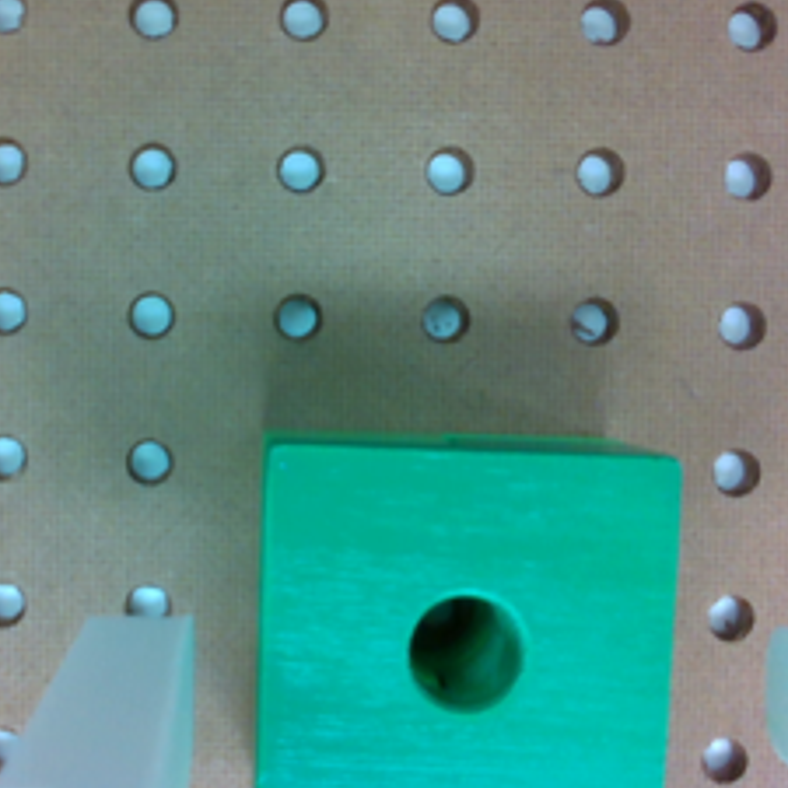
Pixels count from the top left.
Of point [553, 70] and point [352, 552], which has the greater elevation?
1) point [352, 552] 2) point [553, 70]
1
